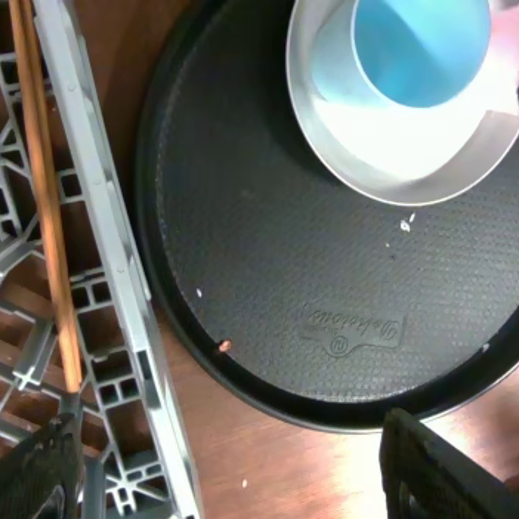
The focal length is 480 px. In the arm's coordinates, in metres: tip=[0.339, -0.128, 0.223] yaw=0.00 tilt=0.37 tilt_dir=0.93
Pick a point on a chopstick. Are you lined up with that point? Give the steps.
Chopstick: at (43, 209)
Going straight down, the gripper lands at: (154, 264)
Gap right in the picture ~ -0.063 m
Gap up in the picture ~ 0.035 m
Picture right, in the arm's axes = (cos(yaw), sin(yaw)) = (cos(0.00), sin(0.00)) = (1.000, 0.000)
Picture up, in the arm's axes = (-sin(yaw), cos(yaw)) = (0.000, 1.000)
Move = gap right * picture right + gap up * picture up = -0.063 * (1.000, 0.000) + 0.035 * (0.000, 1.000) = (-0.063, 0.035) m
Goal = tip + move = (0.339, -0.128) + (-0.063, 0.035) = (0.276, -0.093) m
Length of the move = sqrt((-0.063)**2 + 0.035**2) = 0.072 m
Lined up (within 0.02 m)? 0.072 >= 0.02, so no
